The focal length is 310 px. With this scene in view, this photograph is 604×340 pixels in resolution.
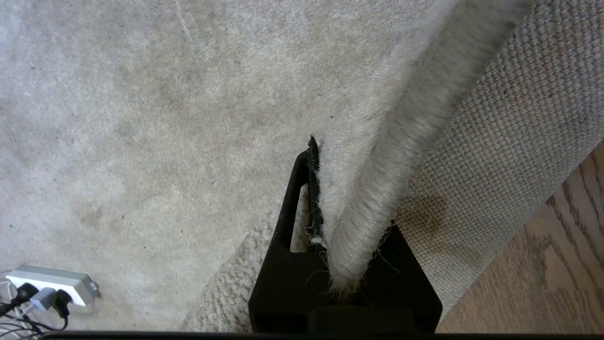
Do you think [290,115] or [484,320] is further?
[484,320]

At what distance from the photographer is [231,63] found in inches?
10.90

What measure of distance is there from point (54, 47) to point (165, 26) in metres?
0.142

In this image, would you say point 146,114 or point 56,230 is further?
point 56,230

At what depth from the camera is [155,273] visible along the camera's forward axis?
0.456 metres

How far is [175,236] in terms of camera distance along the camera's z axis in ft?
1.333

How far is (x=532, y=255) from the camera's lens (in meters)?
0.313

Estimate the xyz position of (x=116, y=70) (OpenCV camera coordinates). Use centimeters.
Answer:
(-19.3, -10.6, 30.9)

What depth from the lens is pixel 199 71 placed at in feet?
0.946

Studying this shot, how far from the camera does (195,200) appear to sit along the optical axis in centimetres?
36.6

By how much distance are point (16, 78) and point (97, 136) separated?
10.9 cm

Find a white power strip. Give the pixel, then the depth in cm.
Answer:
(52, 283), 52.1 cm

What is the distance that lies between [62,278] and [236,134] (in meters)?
0.474

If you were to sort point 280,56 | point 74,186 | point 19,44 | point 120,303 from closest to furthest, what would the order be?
point 280,56 → point 19,44 → point 74,186 → point 120,303

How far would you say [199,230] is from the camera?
388 mm

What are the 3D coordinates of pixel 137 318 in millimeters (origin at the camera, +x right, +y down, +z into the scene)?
(-297, 252, 534)

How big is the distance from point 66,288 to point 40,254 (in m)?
0.078

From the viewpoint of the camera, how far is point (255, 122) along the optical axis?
298 mm
